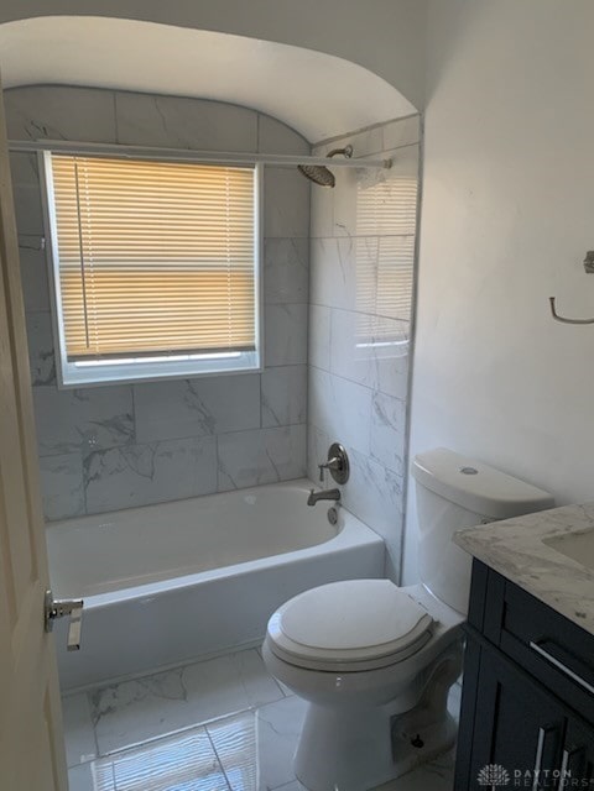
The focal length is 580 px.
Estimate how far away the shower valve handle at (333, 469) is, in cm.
279.1
